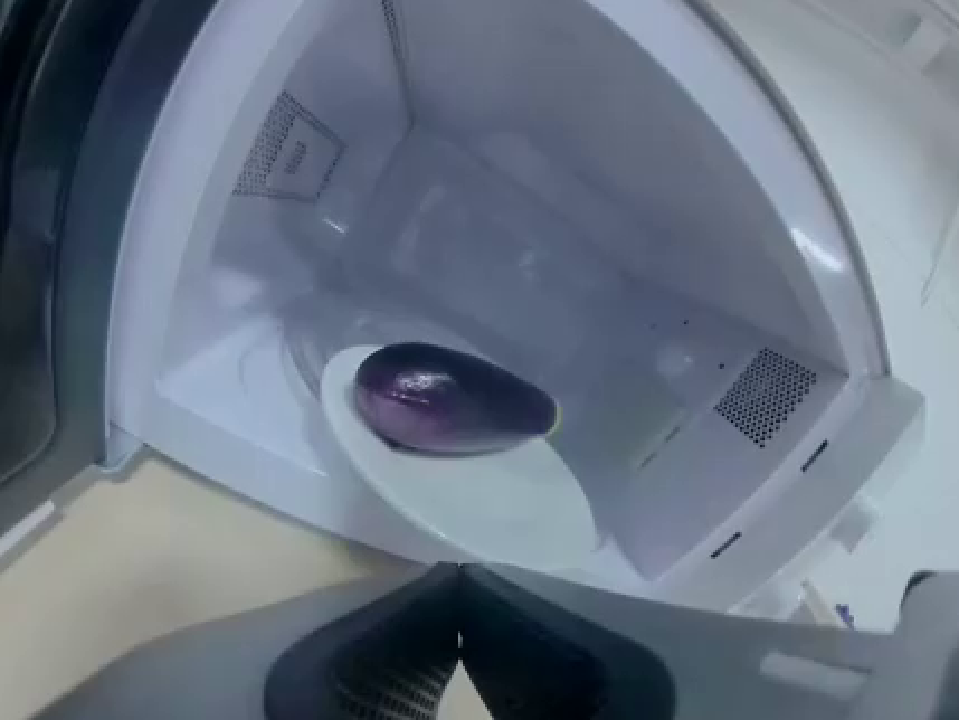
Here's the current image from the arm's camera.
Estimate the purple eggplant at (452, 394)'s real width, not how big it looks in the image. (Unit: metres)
0.046 m.
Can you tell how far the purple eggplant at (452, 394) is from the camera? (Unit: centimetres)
14.1 cm.
